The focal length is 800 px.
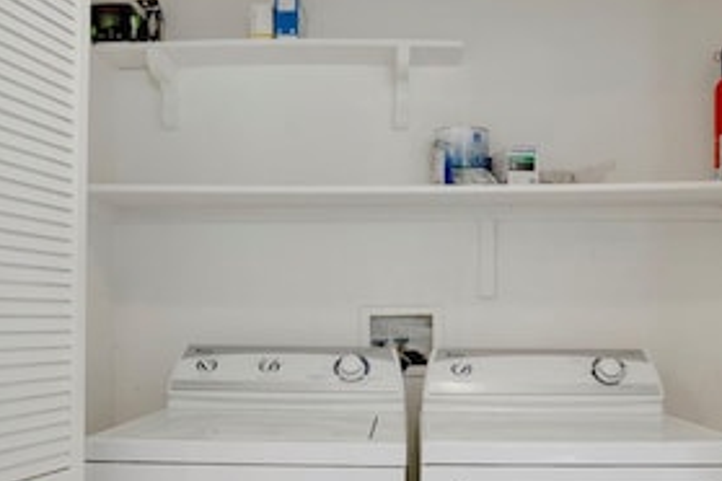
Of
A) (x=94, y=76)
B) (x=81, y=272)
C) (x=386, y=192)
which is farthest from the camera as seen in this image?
(x=94, y=76)

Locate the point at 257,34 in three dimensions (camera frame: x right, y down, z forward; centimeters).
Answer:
(-29, -58, 236)

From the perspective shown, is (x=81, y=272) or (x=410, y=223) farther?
(x=410, y=223)

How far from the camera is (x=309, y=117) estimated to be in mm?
2527

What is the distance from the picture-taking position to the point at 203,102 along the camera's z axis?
100 inches

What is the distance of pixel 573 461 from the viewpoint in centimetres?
161

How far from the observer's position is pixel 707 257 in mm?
2370

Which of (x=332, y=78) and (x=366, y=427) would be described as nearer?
(x=366, y=427)

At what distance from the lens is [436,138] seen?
2390 millimetres

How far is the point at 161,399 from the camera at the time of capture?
246 centimetres

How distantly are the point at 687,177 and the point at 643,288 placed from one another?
0.36 meters

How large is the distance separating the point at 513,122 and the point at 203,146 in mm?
962

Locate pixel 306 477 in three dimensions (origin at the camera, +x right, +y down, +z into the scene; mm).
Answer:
(-116, 510, 1673)

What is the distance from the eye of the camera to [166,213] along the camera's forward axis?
98.0 inches

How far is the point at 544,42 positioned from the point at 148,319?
1.48 meters

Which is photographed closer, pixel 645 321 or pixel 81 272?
pixel 81 272

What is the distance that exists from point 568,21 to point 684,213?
2.23ft

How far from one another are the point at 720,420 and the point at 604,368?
1.66ft

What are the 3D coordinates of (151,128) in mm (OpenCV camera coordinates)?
(-650, -342, 2559)

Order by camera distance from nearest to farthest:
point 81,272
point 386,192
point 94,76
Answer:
1. point 81,272
2. point 386,192
3. point 94,76

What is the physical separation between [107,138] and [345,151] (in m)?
0.73

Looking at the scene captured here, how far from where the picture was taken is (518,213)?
2.40 metres

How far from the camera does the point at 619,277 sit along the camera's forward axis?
2379 mm
